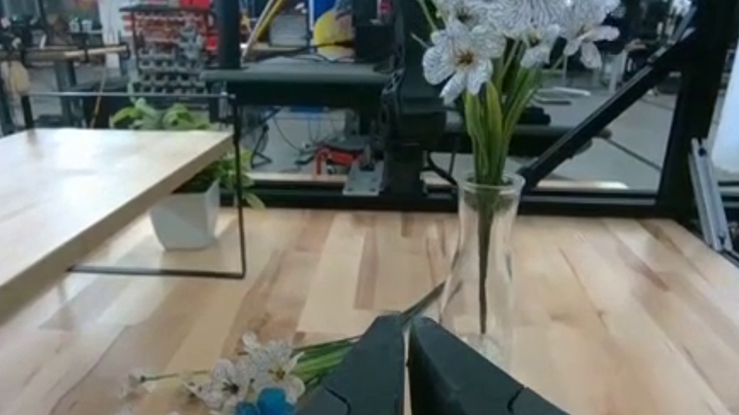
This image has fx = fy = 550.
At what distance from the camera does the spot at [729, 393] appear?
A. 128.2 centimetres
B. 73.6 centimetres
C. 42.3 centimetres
C
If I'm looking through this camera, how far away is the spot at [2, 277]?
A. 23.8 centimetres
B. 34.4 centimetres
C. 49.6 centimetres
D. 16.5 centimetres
A
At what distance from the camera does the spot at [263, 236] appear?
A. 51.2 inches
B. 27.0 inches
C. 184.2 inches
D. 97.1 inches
B
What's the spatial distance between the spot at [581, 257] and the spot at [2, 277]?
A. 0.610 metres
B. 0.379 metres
A
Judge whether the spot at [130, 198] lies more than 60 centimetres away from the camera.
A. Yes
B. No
B
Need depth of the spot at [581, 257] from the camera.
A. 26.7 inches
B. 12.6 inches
A
